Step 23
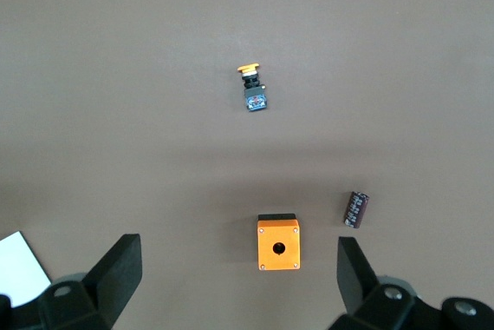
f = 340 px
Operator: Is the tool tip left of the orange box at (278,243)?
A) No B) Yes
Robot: B)
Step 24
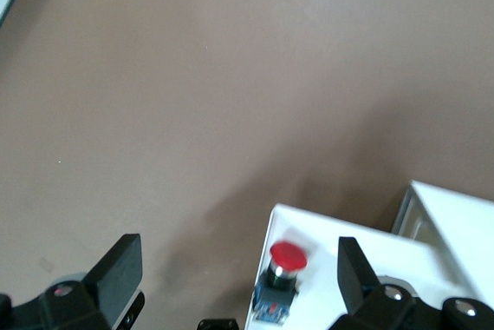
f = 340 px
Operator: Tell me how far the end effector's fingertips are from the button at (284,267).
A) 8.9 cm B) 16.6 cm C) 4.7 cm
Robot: B)
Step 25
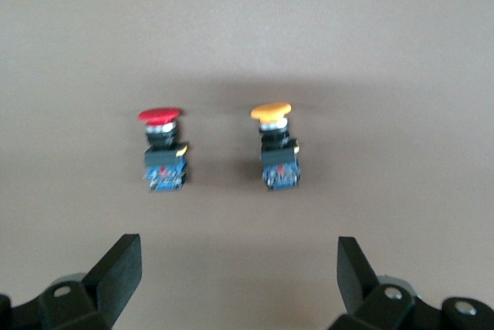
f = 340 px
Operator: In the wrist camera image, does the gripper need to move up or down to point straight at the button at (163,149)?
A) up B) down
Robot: A)
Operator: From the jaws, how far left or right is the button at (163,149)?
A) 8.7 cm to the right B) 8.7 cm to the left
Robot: B)
